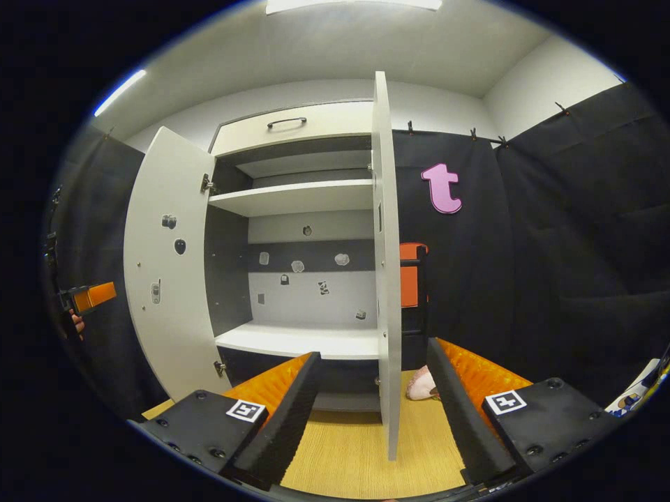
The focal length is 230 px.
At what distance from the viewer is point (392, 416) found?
224mm

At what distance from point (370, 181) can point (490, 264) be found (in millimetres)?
787

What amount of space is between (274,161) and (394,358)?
0.737 metres

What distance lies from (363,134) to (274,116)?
306 millimetres

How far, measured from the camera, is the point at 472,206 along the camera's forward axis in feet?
3.033

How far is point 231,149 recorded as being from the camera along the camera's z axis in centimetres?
58.1

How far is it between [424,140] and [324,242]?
0.832 m

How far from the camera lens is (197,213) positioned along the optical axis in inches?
21.55

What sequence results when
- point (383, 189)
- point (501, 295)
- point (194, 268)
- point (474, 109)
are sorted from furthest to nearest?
point (474, 109) > point (501, 295) > point (194, 268) > point (383, 189)

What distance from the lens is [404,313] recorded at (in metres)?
0.967

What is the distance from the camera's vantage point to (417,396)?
25.78 inches

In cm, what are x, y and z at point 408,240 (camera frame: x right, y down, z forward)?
(33.0, -5.3, 97.1)

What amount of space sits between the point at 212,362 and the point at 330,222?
27.27 inches

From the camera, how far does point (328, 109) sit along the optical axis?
0.553 meters

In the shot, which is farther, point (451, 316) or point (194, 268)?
point (451, 316)

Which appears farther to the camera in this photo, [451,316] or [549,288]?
[451,316]

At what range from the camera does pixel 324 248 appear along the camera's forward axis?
0.853m

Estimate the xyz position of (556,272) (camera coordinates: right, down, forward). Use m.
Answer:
(0.903, 0.099, 0.582)

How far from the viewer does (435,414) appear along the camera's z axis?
0.540 meters

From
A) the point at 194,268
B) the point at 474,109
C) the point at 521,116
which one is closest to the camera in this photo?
the point at 194,268

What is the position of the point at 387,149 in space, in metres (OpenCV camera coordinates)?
(0.059, -0.141, 0.242)

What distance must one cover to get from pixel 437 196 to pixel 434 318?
0.666 m
